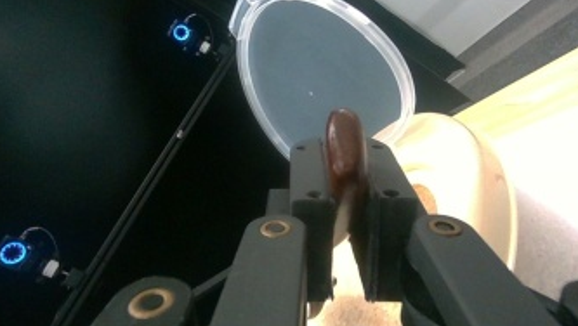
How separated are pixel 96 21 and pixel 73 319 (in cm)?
95.1

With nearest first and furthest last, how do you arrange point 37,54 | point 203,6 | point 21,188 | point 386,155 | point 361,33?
point 386,155 < point 361,33 < point 21,188 < point 37,54 < point 203,6

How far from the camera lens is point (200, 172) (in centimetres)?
129.9

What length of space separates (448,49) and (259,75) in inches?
74.45

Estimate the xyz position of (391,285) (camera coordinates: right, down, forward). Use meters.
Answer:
(0.023, 0.027, 0.083)

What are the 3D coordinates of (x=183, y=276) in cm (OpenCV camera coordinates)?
(-32.6, 35.1, 119.4)

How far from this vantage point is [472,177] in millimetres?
167

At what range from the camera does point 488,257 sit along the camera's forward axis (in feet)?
0.202

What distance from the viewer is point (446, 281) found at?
0.057 metres

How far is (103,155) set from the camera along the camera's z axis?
3.925 feet

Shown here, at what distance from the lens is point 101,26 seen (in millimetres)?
1308

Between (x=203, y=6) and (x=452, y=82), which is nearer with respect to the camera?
(x=203, y=6)

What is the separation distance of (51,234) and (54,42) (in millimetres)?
616

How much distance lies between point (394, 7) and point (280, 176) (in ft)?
3.441

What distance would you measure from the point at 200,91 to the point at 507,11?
4.623 feet

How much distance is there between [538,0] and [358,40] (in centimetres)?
182.5

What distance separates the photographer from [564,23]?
1.435m

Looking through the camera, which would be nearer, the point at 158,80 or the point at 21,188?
the point at 21,188

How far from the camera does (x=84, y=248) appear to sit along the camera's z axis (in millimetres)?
1109

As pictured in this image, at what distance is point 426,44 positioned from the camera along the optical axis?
1879 mm

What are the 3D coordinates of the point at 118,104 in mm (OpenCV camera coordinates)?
(-561, -194, 1260)

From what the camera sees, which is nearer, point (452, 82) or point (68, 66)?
point (68, 66)

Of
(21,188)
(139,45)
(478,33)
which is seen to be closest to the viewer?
(21,188)
